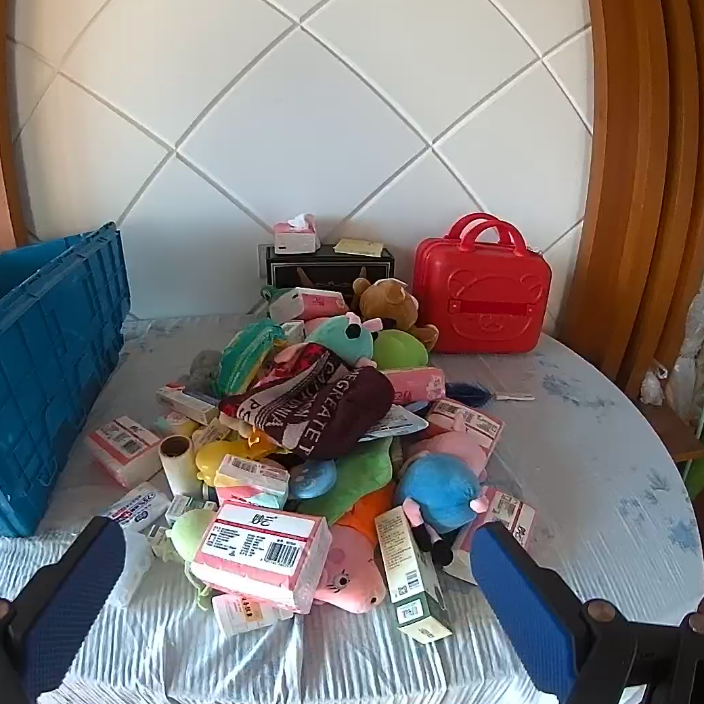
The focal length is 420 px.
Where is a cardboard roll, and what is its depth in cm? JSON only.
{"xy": [177, 462], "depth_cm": 49.9}
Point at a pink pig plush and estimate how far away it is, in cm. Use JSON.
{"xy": [353, 570], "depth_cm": 40.5}
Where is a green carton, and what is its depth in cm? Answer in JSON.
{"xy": [413, 577], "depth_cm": 37.3}
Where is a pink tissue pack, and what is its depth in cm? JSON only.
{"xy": [261, 550], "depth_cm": 37.5}
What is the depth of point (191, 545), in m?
0.424
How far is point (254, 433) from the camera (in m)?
0.488
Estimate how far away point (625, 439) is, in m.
0.616
